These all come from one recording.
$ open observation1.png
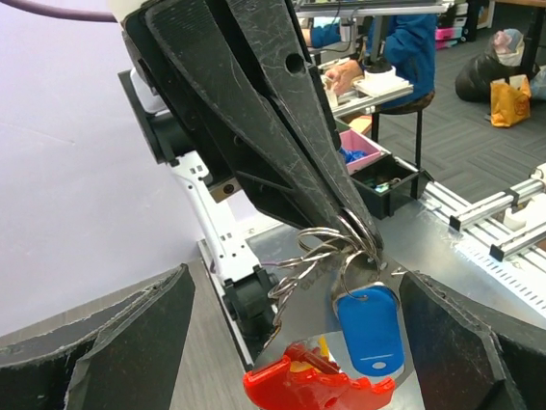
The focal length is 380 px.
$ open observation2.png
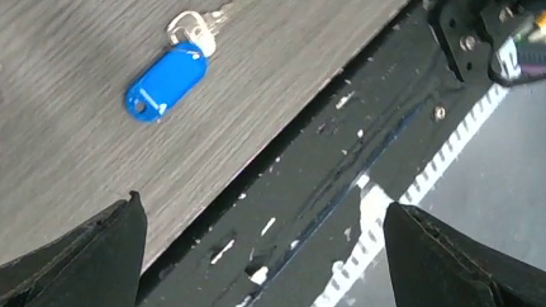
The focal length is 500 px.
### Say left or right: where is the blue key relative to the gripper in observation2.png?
left

